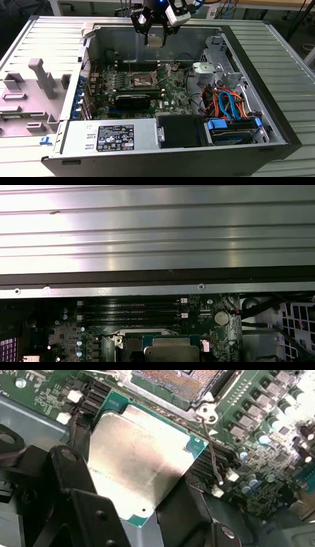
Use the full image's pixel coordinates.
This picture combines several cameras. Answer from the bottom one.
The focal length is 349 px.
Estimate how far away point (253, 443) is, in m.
0.290
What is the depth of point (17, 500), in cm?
11.0
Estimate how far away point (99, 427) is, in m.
0.146
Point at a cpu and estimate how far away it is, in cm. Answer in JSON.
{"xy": [134, 457], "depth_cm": 15.0}
